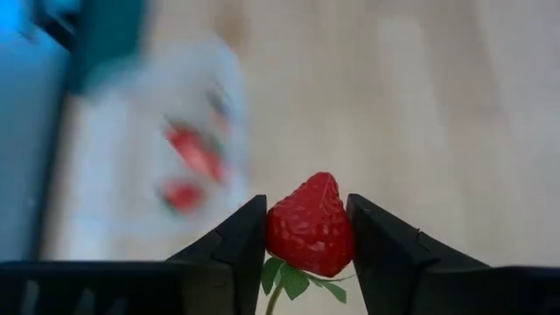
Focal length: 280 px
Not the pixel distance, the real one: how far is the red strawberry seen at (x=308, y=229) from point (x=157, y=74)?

Close to 35.8cm.

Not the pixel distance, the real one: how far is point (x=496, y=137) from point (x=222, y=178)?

Close to 25.6cm.

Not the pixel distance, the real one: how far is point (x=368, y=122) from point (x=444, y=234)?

Close to 11.7cm.

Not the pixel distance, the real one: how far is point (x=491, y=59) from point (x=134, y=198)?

Close to 39.4cm.

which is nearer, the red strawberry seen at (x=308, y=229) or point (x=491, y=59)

The red strawberry seen at (x=308, y=229) is closer.

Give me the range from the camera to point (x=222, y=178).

30.2cm or so.

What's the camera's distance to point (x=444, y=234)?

Somewhere near 22.9cm.

